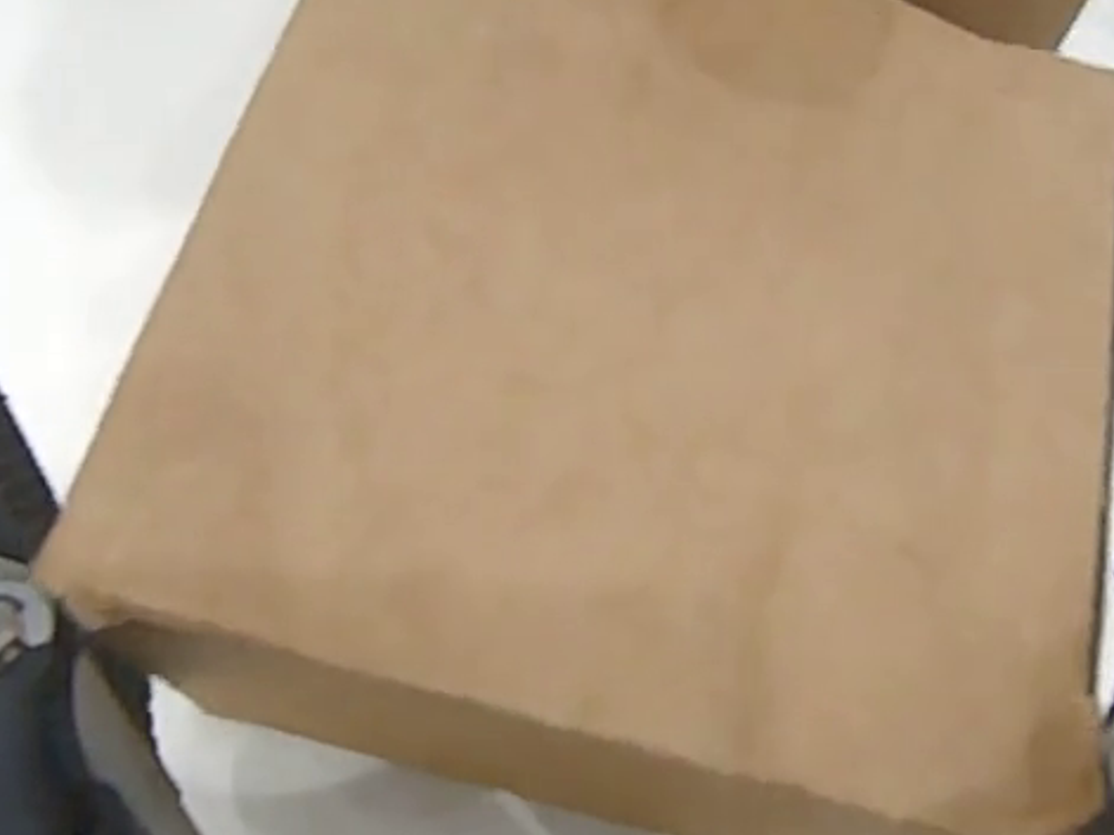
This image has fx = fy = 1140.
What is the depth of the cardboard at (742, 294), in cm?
9.9
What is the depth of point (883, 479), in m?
0.09
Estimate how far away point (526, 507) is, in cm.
8.5
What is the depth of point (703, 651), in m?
0.08
